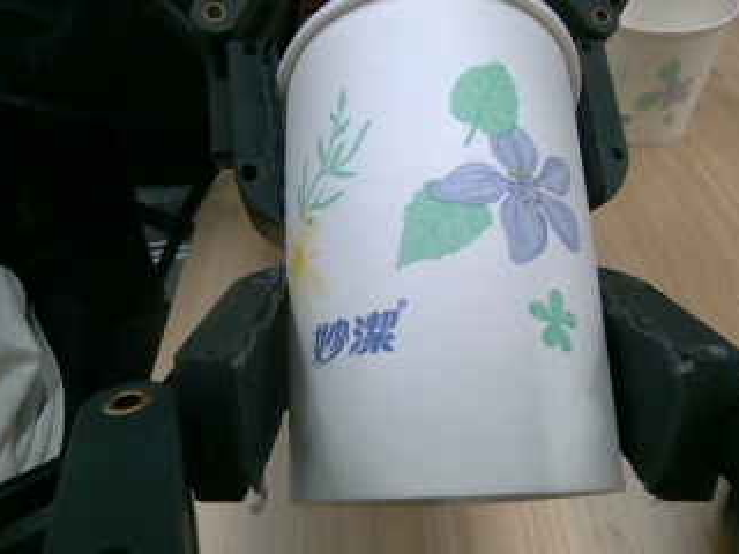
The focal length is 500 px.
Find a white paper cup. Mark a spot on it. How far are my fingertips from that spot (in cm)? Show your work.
Where the fingertips would meet: pixel (433, 305), depth: about 11.2 cm
White paper cup: pixel (451, 393), depth: about 6.6 cm
Forward = object depth - fingertip depth = 6.6 - 11.2 = -4.6 cm
Right of the fingertips: about -0.1 cm
Down from the fingertips: about 0.9 cm
Distance = sqrt(forward^2 + right^2 + down^2) = sqrt((-4.6)^2 + (-0.1)^2 + 0.9^2) = 4.7 cm
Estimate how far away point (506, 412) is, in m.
0.066
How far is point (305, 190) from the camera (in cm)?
8.3
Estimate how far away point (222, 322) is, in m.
0.075
